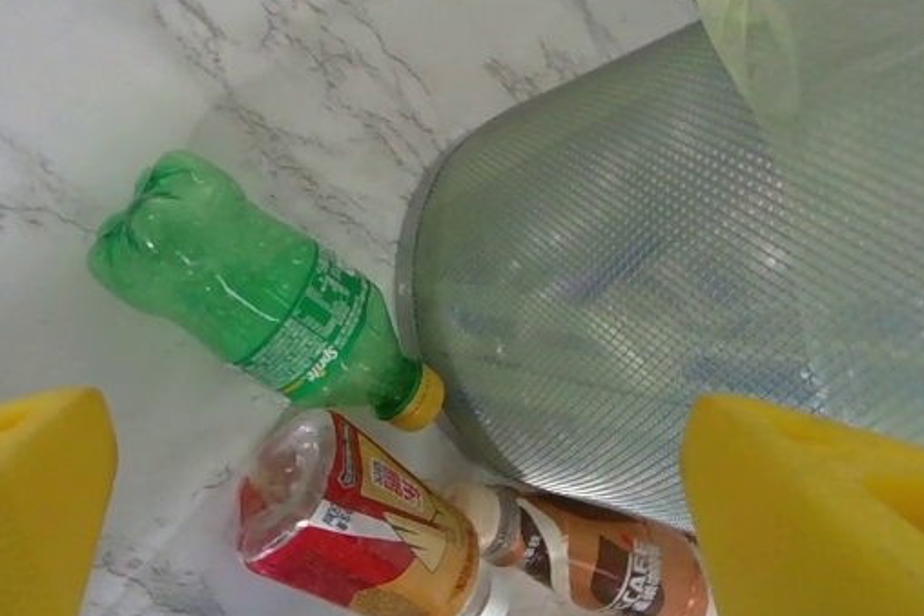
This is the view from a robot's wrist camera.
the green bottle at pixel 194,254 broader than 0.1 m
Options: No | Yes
No
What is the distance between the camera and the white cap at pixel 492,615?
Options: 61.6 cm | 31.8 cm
31.8 cm
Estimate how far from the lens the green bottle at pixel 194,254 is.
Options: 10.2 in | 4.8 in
10.2 in
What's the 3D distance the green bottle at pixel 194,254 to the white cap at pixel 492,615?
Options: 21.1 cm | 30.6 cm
21.1 cm
